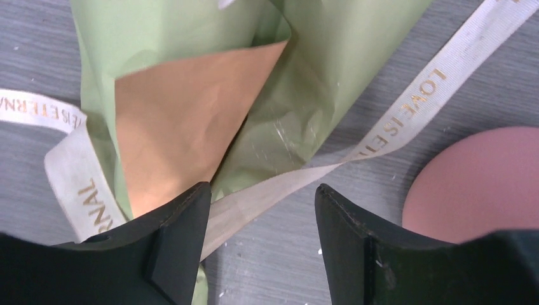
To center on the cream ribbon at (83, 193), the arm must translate left.
